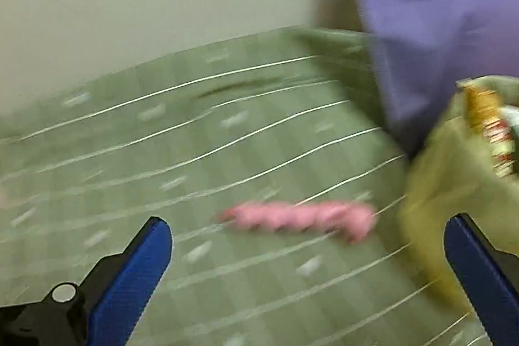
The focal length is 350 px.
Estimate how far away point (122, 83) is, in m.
0.380
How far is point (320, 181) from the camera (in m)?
0.378
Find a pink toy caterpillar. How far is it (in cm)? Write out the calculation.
Location: (352, 218)
Endpoints: (230, 208), (374, 223)
Size in pixels = sqrt((374 - 230)^2 + (223 - 208)^2) = 145 px
Real size: about 14.1 cm
Depth = focal length * real size / size in pixels = 350 * 14.1 / 145 = 34.0 cm
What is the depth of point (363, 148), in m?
0.410
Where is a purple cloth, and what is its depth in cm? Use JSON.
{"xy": [455, 2], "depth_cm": 41.5}
